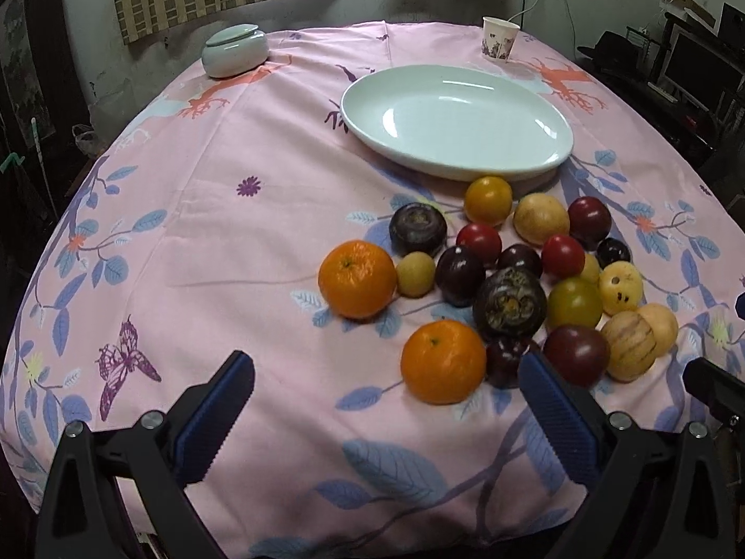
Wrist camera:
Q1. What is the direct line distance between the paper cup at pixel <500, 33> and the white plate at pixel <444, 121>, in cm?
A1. Close to 31.5 centimeters.

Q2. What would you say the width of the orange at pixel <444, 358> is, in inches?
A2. About 1.7 inches.

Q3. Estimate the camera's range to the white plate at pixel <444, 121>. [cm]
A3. Roughly 33.7 centimeters.

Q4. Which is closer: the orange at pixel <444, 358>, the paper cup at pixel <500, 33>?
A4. Closer: the orange

